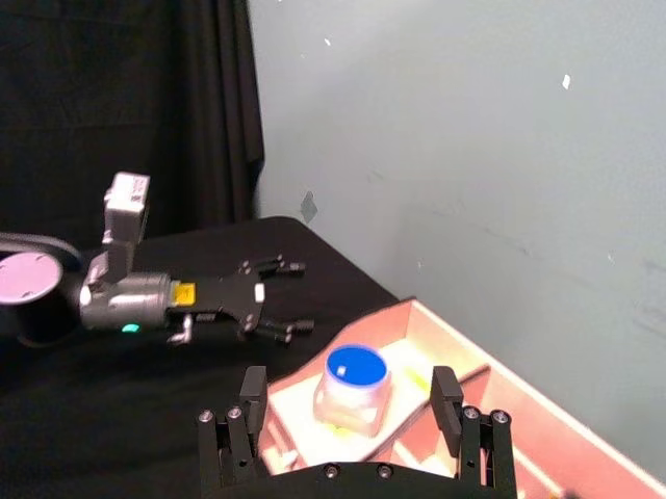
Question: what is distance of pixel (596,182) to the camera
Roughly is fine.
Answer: 39 centimetres

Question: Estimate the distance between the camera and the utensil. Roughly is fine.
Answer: No utensil in view, so I can't say.

